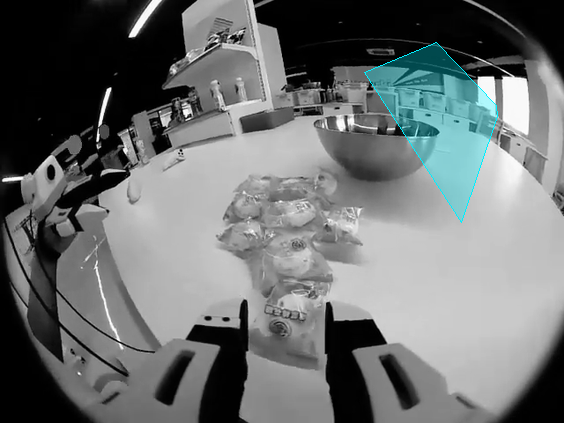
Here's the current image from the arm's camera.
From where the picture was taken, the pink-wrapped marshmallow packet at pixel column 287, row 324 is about 9.9 centimetres away.
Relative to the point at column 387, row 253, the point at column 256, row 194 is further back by 8.8 centimetres.
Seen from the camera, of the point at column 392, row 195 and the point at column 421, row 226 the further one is the point at column 392, row 195.
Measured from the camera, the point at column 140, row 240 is 23.9 centimetres away.
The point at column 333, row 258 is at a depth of 16.5 centimetres.
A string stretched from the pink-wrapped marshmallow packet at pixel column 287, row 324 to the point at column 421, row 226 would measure 17.6 centimetres.
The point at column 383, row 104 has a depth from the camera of 177.4 centimetres.
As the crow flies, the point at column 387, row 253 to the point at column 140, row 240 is 35.9 centimetres.
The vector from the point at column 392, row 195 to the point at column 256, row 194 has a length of 18.8 centimetres.
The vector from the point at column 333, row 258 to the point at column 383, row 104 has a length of 237.0 centimetres.
